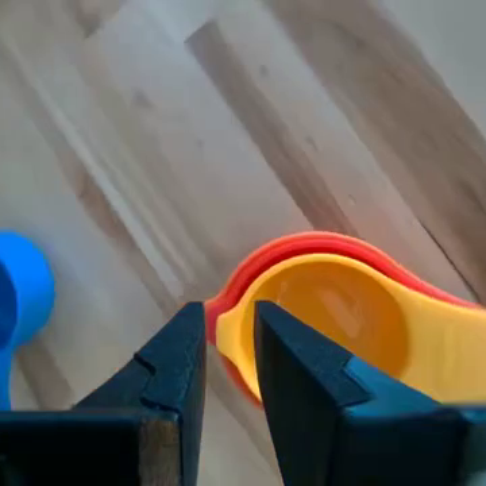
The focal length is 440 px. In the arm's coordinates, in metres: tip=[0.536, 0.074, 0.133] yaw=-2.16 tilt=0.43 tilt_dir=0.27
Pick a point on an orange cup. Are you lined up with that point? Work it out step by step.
Orange cup: pixel (254, 276)
Spot straight below the gripper: (279, 275)
Error right in the image ≈ -0.011 m
Error up in the image ≈ -0.001 m
Image right, in the arm's axes = (cos(yaw), sin(yaw)) = (cos(-2.16), sin(-2.16)) = (-0.556, -0.831)
Image up, in the arm's axes = (-sin(yaw), cos(yaw)) = (0.831, -0.556)
Move = error right × image right + error up × image up = -0.011 × (-0.556, -0.831) + (-0.001) × (0.831, -0.556) = (0.005, 0.010) m
Target = tip + move = (0.536, 0.074) + (0.005, 0.010) = (0.541, 0.084) m
Length of the move = √(0.005² + 0.010²) = 0.011 m
Lined up (within 0.02 m)? 0.011 < 0.02, so yes
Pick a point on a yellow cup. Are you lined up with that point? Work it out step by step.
Yellow cup: pixel (400, 324)
Spot straight below the gripper: (279, 275)
Error right in the image ≈ 0.046 m
Error up in the image ≈ -0.017 m
Image right, in the arm's axes = (cos(yaw), sin(yaw)) = (cos(-2.16), sin(-2.16)) = (-0.556, -0.831)
Image up, in the arm's axes = (-sin(yaw), cos(yaw)) = (0.831, -0.556)
Move = error right × image right + error up × image up = 0.046 × (-0.556, -0.831) + (-0.017) × (0.831, -0.556) = (-0.040, -0.029) m
Target = tip + move = (0.536, 0.074) + (-0.040, -0.029) = (0.496, 0.045) m
Length of the move = √((-0.040)² + (-0.029)²) = 0.049 m
Lined up (within 0.02 m)? 0.049 ≥ 0.02, so no
